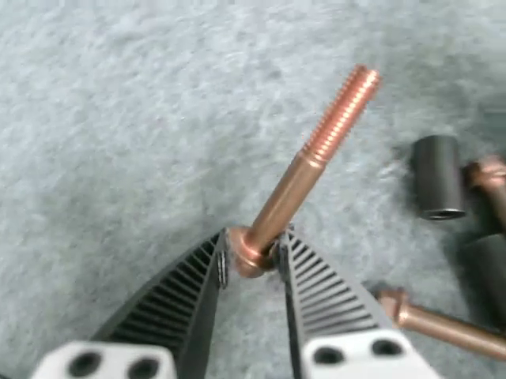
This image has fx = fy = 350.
Along whichever side is longest, how long is the sleeve?
A) 1.4 in
B) 2.3 in
Answer:
A
Compare the depth of the sleeve and the copper bolt. Which is farther?
A) the copper bolt
B) the sleeve
Answer:
B
